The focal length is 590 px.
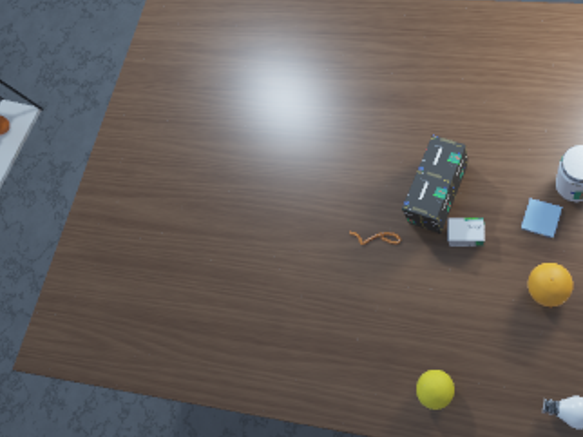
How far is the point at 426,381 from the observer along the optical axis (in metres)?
0.995

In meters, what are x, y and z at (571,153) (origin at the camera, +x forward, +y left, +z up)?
(0.985, -0.498, 0.117)

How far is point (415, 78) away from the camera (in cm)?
125.8

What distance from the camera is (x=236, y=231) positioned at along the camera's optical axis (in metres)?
1.280

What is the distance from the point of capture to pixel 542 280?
0.972m

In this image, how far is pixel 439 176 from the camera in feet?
3.522

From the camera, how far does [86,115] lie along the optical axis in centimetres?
235.5

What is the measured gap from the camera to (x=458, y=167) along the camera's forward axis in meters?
1.085

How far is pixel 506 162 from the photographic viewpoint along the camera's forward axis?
1.131 metres

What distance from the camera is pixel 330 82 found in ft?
4.346

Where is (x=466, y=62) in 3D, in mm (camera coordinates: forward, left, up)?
(1231, -377, 339)
